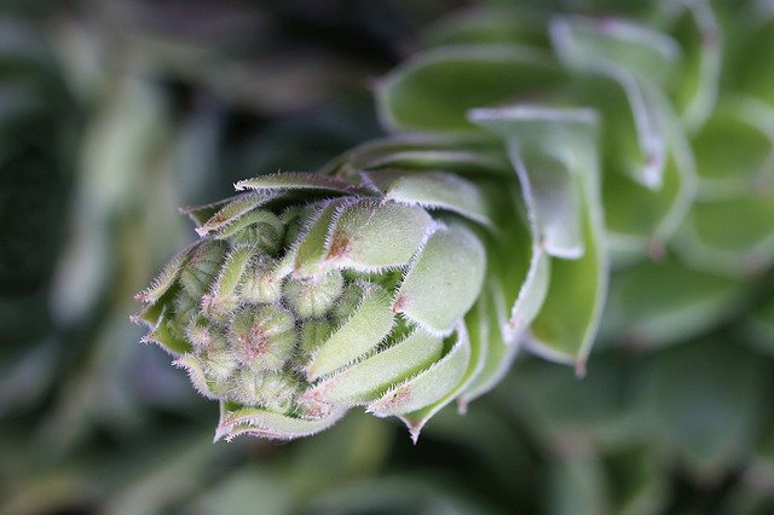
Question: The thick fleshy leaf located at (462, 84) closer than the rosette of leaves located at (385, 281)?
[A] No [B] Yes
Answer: [A]

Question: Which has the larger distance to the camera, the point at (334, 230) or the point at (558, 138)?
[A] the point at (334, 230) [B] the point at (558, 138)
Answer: [B]

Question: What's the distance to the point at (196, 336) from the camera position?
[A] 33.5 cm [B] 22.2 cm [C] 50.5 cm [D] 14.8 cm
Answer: [D]

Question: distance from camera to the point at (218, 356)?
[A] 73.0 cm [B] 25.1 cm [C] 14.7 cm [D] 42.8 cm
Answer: [C]

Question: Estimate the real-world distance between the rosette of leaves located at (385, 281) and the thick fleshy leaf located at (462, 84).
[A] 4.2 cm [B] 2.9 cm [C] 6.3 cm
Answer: [C]

